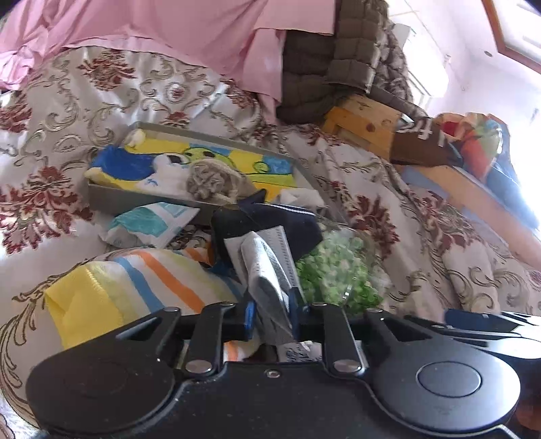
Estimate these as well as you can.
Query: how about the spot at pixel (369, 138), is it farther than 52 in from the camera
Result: no
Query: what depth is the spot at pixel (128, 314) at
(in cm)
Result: approximately 12.1 cm
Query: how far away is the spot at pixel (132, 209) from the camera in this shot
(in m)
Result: approximately 0.252 m
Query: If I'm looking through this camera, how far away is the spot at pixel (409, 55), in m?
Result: approximately 1.186 m
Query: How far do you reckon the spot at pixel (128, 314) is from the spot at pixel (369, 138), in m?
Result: approximately 0.692 m
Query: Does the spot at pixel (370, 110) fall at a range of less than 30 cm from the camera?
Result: no
